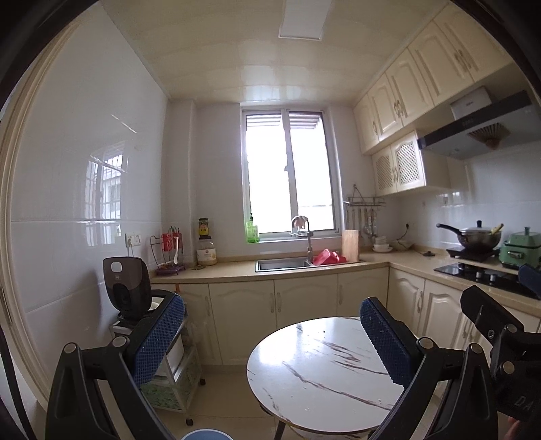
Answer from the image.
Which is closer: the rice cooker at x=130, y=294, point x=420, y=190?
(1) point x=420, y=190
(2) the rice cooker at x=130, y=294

2

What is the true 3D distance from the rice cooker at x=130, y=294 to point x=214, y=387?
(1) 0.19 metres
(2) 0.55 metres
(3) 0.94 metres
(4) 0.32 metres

3

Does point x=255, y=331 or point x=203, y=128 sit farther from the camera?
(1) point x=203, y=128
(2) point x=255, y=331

1

